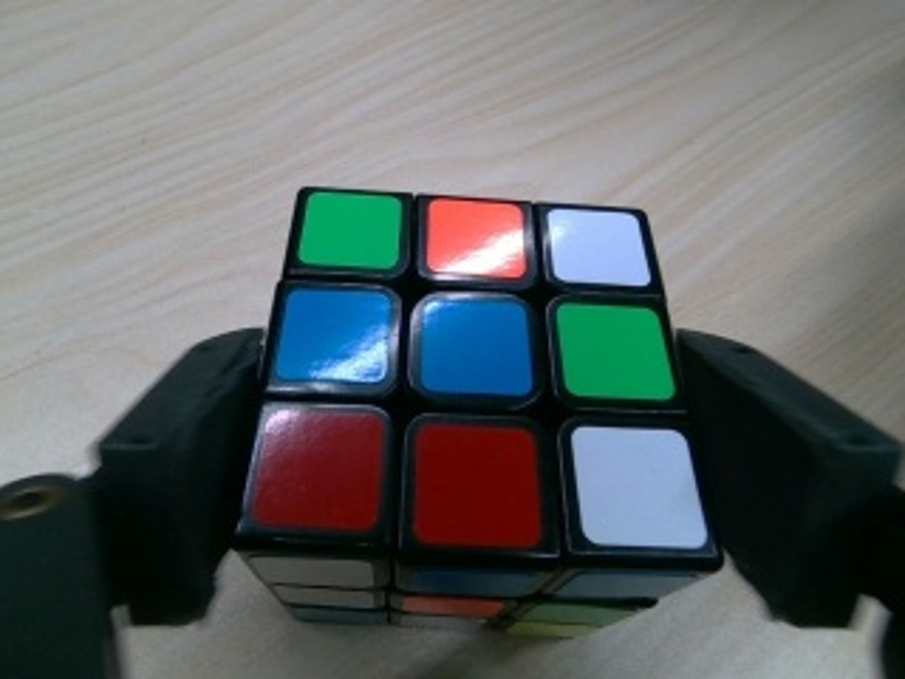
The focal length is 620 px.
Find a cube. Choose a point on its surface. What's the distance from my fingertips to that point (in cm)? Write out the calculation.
Where the fingertips would meet: at (468, 380), depth ≈ 11.4 cm
Cube: at (476, 499), depth ≈ 6.7 cm
Ahead = object depth - fingertip depth = 6.7 - 11.4 = -4.7 cm
Right of the fingertips ≈ -0.3 cm
Down from the fingertips ≈ 1.0 cm
Distance = √(ahead² + right² + down²) = √((-4.7)² + (-0.3)² + 1.0²) = 4.8 cm
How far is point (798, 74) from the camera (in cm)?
21.2
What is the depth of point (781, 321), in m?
0.157
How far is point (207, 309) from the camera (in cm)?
15.2
